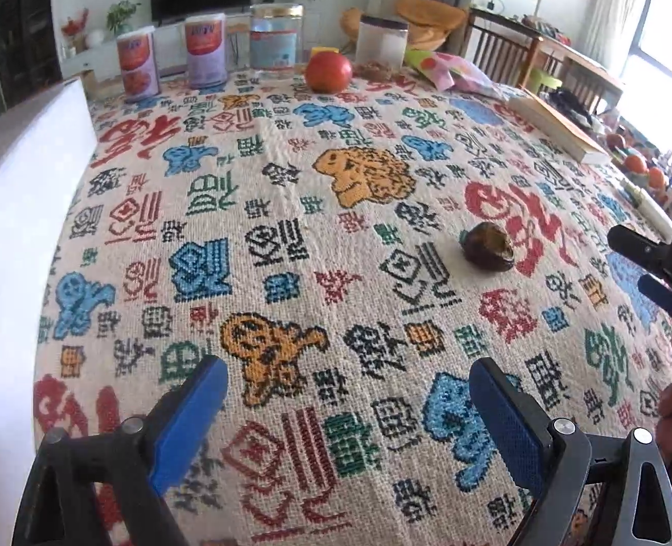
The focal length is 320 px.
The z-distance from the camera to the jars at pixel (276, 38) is 14.9 in.
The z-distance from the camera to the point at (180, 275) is 7.8 in.
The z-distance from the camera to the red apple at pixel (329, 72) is 14.5 in.
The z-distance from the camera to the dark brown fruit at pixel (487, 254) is 8.4 in.
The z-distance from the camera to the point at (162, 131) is 12.5 in.
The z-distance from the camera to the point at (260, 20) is 14.2 in.
